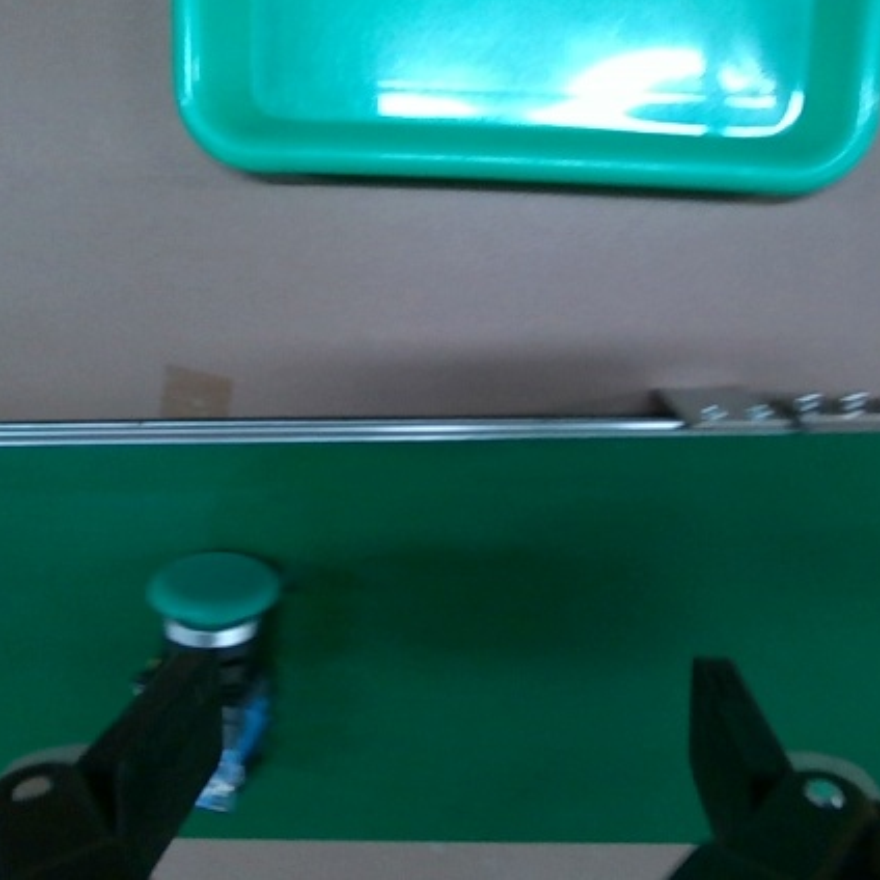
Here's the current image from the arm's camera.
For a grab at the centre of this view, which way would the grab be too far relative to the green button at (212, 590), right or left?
right

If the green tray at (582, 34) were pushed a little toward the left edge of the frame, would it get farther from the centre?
no

